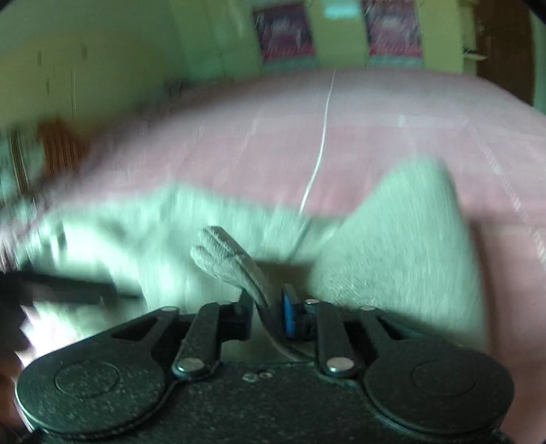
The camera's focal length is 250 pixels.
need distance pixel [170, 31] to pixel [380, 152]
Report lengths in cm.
188.5 centimeters.
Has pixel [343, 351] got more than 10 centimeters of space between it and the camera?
Nope.
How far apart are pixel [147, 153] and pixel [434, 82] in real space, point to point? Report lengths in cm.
92.0 centimeters.
